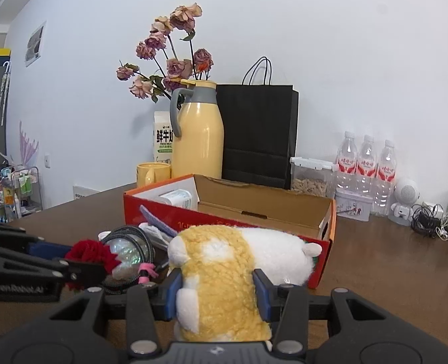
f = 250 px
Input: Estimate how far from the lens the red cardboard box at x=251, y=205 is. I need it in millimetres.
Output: 543
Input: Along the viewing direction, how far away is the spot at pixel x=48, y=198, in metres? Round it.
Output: 1.50
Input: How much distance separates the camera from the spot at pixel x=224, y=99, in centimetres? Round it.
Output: 73
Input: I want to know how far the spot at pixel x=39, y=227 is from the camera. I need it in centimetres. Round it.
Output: 39
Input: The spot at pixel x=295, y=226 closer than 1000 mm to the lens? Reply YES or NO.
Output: YES
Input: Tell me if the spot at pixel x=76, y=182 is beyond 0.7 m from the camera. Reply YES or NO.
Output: YES
